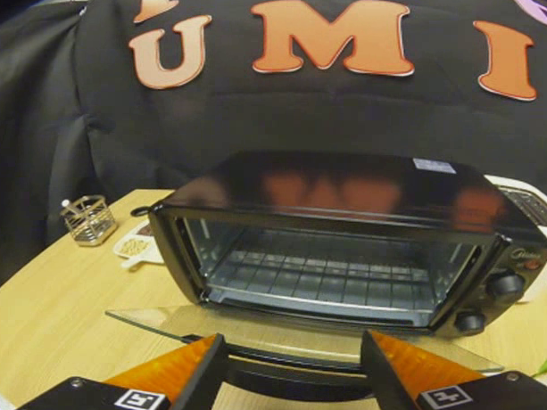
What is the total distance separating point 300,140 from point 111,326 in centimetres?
57.5

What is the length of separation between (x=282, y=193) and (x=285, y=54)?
0.48 m

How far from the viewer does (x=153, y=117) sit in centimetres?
76.7

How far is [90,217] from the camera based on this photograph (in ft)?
1.85

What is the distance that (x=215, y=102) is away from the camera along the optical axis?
2.247 ft

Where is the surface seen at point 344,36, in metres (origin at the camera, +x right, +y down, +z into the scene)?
(0.137, -0.408, 0.501)

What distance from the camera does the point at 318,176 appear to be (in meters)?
0.30

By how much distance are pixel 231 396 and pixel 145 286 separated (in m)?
0.26

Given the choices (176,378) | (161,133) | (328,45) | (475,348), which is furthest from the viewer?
(161,133)

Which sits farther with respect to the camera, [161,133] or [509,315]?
[161,133]

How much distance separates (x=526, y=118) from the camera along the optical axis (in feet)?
1.43

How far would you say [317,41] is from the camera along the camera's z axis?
0.53m

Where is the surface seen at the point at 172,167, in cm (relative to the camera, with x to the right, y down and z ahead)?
(-30.7, -13.8, 85.4)

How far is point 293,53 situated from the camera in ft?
1.83

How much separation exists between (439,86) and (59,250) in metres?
0.93

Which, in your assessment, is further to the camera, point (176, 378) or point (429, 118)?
point (429, 118)

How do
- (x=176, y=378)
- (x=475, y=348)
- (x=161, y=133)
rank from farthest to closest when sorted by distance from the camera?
(x=161, y=133) → (x=475, y=348) → (x=176, y=378)

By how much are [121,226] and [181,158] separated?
0.30 m

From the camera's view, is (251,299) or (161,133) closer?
(251,299)

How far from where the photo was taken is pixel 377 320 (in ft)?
0.95

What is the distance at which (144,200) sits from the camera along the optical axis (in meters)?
0.75

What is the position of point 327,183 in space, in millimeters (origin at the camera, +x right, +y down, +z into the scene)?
(51, -25, 280)

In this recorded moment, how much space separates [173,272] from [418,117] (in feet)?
1.87
